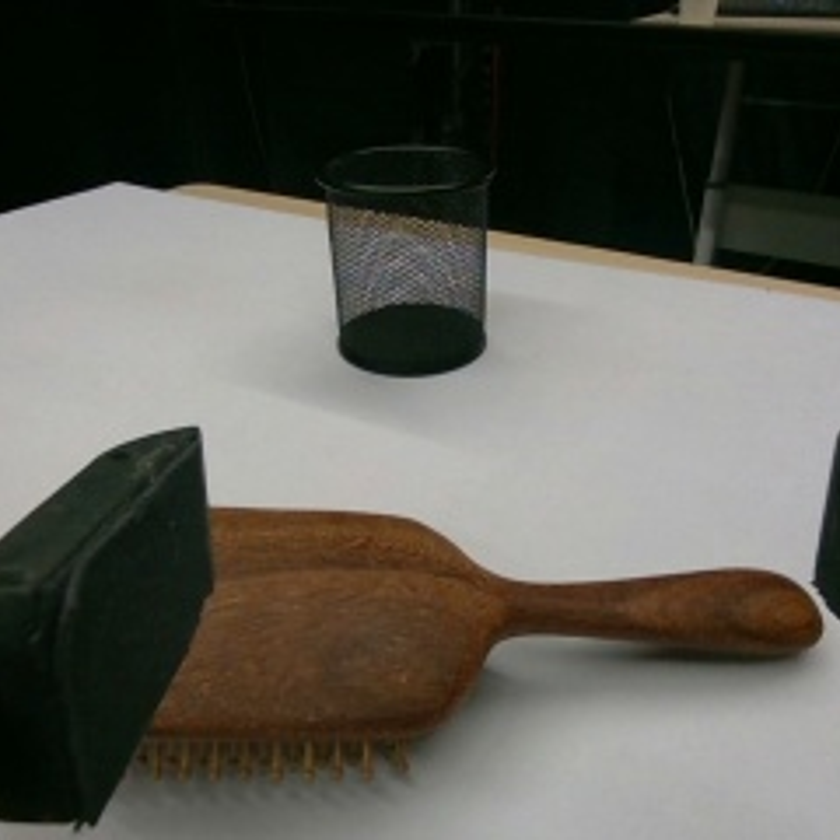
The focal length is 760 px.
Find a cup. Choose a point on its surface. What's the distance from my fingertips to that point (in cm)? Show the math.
Where the fingertips would meet: pixel (506, 463), depth ≈ 11.2 cm
Cup: pixel (404, 190), depth ≈ 34.4 cm
Ahead = object depth - fingertip depth = 34.4 - 11.2 = 23.2 cm
Right of the fingertips ≈ -2.8 cm
Down from the fingertips ≈ -11.0 cm
Total distance = √(ahead² + right² + down²) = √(23.2² + (-2.8)² + (-11.0)²) = 25.8 cm
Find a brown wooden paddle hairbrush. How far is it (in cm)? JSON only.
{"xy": [358, 617], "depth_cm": 19.8}
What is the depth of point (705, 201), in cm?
175.3
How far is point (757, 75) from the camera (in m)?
1.746
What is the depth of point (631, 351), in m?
0.420
